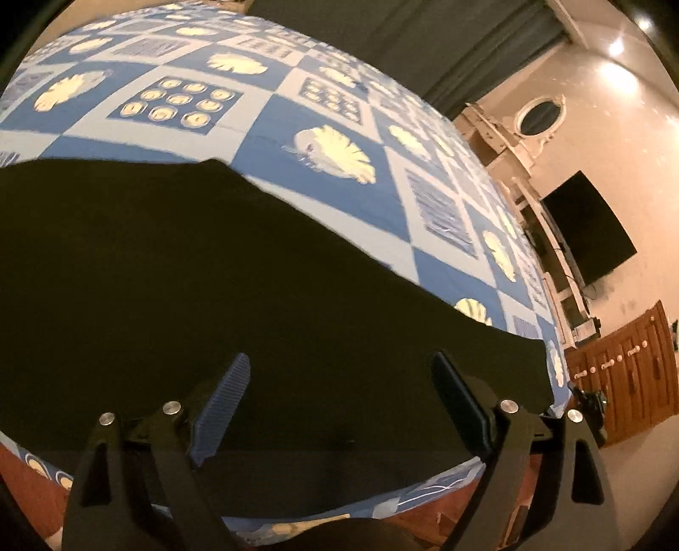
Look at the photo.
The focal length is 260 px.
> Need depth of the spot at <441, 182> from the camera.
~0.503 m
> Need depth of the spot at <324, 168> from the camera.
~0.290 m
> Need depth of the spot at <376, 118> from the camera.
~0.520 m
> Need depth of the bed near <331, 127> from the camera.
~0.364 m
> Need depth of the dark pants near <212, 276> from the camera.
~0.145 m
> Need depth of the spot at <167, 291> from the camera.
~0.125 m
